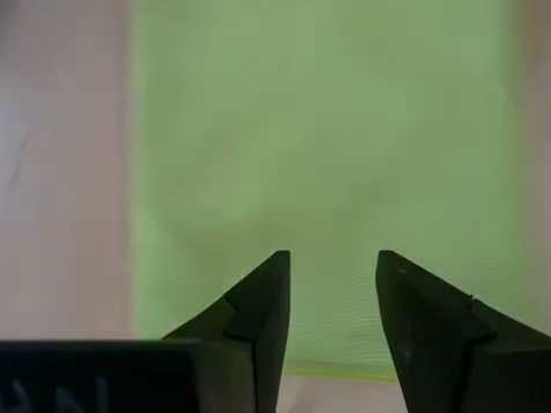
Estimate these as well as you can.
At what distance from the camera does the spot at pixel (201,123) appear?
The spot at pixel (201,123) appears at a camera distance of 16.6 centimetres.

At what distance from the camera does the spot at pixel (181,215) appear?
The spot at pixel (181,215) appears at a camera distance of 16.6 centimetres.

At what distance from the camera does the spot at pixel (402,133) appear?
The spot at pixel (402,133) appears at a camera distance of 14.7 centimetres.

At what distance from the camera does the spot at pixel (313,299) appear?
The spot at pixel (313,299) appears at a camera distance of 15.2 centimetres.

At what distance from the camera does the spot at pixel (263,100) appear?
The spot at pixel (263,100) appears at a camera distance of 16.1 centimetres.

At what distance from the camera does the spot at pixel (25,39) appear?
The spot at pixel (25,39) appears at a camera distance of 18.9 centimetres.

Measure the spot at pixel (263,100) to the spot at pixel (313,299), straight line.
The spot at pixel (313,299) lies at a distance from the spot at pixel (263,100) of about 8.7 centimetres.

